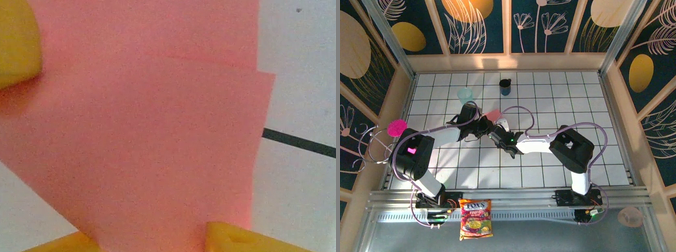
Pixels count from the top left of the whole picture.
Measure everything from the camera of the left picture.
* **the paper at (134, 152) distance to camera (mm):** 119
* **TCP lateral offset to the paper at (134, 152) (mm):** left: 8
* **the paper at (134, 152) vertical alignment error from the tool axis, hand camera (mm):** up: 9
